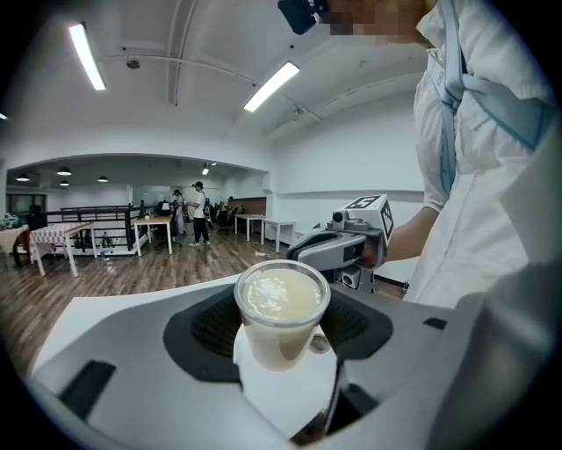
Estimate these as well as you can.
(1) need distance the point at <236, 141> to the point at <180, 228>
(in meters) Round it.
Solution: About 3.0 m.
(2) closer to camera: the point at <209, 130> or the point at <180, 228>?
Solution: The point at <209, 130>.
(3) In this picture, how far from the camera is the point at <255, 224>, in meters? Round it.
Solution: About 4.5 m.
